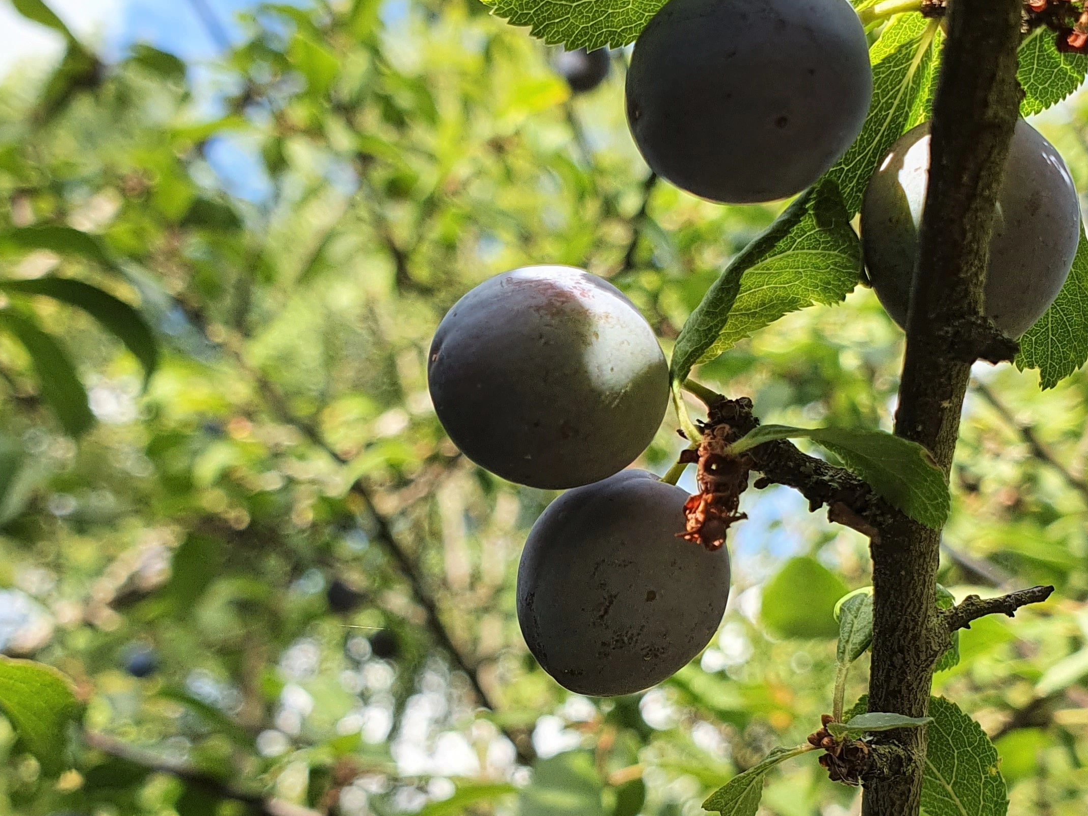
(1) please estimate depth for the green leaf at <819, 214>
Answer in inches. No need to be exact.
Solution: Maybe 6 inches.
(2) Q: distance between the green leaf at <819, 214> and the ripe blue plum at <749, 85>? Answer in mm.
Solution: Somewhere around 17 millimetres.
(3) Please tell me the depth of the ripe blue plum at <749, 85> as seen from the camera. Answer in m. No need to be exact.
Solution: Depth: 0.13 metres.
